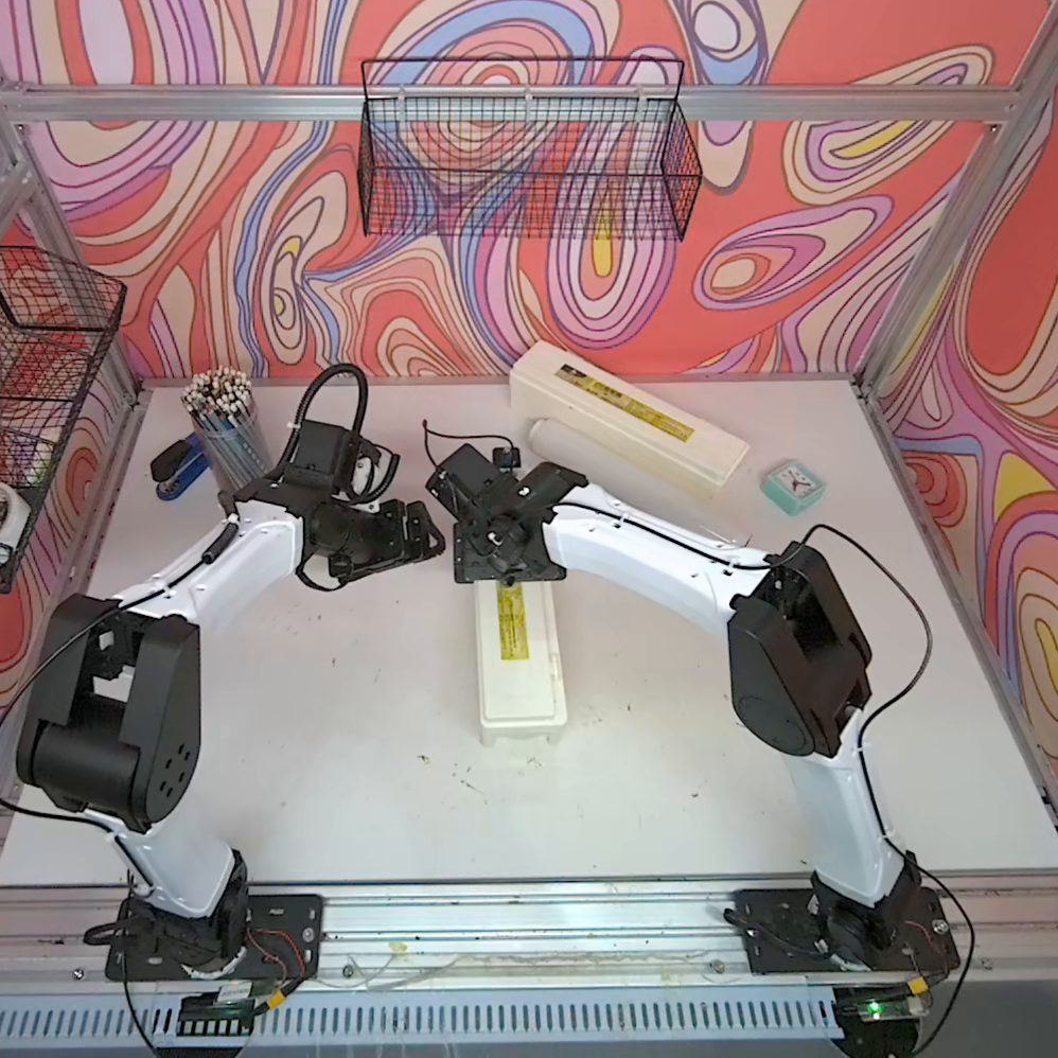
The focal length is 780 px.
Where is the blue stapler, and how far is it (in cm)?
(174, 464), 106.4 cm
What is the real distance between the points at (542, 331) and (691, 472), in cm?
33.2
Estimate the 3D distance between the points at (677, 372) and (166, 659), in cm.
99.1
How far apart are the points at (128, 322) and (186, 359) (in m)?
0.10
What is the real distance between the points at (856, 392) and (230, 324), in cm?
98.3
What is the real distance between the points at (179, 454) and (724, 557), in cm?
78.3
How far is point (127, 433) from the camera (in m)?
1.21
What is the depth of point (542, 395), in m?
1.12
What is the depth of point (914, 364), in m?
1.16
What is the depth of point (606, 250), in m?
1.10
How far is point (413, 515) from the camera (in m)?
0.84
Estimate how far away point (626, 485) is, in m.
1.07
